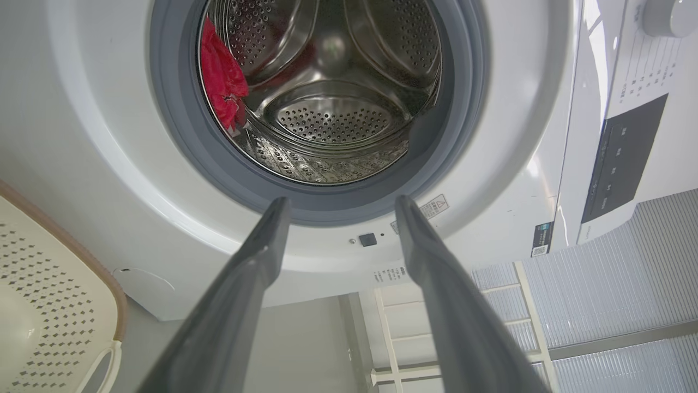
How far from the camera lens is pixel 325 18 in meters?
0.552

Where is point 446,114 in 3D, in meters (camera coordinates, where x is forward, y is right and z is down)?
(0.294, 0.109, -0.082)

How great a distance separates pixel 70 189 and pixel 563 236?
652 millimetres

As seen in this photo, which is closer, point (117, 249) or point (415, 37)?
point (117, 249)

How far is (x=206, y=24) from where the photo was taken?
0.359 m

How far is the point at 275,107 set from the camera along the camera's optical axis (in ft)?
2.190

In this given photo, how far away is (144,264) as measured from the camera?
1.332 feet

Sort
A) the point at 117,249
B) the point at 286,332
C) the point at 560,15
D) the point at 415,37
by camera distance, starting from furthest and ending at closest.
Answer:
1. the point at 286,332
2. the point at 415,37
3. the point at 117,249
4. the point at 560,15

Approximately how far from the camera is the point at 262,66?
61.0 cm

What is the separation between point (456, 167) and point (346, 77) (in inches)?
15.90

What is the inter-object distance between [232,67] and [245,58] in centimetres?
24.9

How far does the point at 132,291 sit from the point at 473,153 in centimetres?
57.9

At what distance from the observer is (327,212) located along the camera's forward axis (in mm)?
367

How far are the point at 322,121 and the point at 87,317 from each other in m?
0.569

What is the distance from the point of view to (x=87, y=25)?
238mm

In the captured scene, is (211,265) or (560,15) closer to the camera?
(560,15)

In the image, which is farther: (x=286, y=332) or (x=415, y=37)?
(x=286, y=332)

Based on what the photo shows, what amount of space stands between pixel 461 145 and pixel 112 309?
0.489 m

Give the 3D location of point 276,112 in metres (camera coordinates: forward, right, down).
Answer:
(0.674, -0.176, -0.192)

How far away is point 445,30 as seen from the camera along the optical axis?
0.245 meters

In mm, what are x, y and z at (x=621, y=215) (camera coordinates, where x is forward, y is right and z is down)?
(362, 389, 37)

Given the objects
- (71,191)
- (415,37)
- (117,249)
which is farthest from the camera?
(415,37)

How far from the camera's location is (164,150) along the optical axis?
1.035 ft
